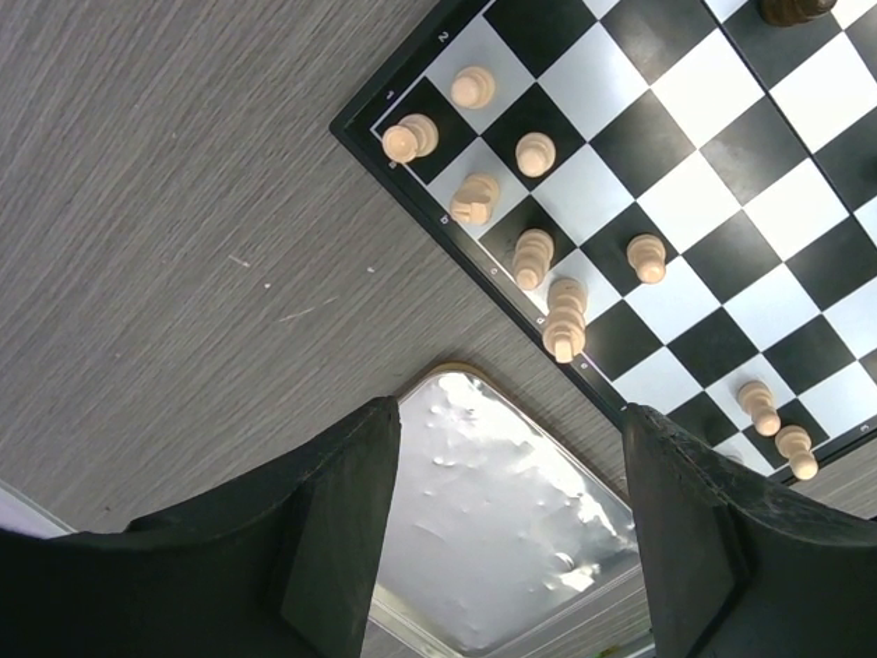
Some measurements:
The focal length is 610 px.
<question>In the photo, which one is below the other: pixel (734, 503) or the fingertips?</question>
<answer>pixel (734, 503)</answer>
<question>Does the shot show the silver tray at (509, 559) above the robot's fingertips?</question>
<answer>no</answer>
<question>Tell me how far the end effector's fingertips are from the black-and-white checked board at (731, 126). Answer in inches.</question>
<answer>6.4</answer>
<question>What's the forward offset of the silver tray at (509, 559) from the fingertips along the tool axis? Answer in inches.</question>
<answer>2.1</answer>
